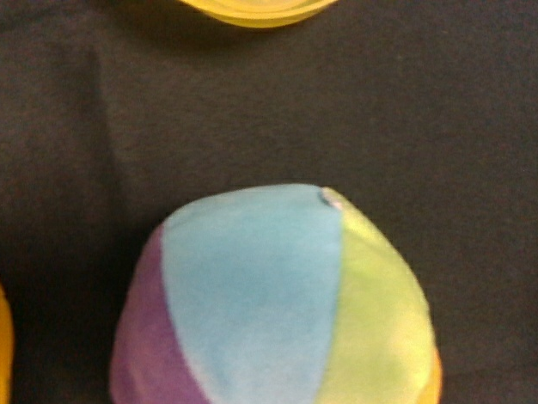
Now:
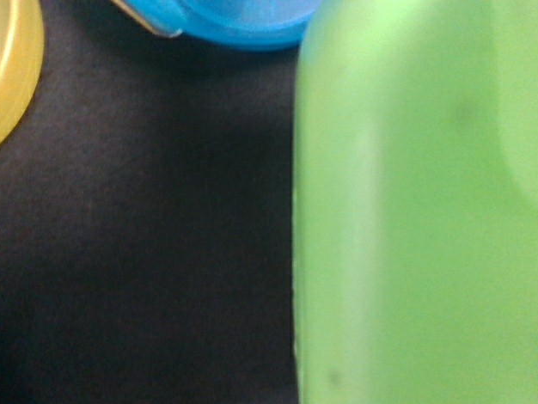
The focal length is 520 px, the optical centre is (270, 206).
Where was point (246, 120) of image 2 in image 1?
out of view
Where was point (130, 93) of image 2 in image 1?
out of view
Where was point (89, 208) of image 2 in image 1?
[397, 60]
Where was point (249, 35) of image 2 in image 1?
out of view
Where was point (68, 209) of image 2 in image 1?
[379, 61]
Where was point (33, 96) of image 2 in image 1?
out of view
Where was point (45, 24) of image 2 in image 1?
out of view
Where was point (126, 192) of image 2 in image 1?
[429, 48]
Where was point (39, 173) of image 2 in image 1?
[356, 29]
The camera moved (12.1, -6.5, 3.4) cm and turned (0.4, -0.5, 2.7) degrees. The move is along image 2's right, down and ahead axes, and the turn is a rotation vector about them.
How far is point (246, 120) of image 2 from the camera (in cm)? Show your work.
Match in image 1: out of view, so can't triangulate
Depth by eye ≈ 19.4 cm
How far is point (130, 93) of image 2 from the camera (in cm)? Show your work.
Match in image 1: out of view, so can't triangulate
Depth by eye ≈ 19.5 cm
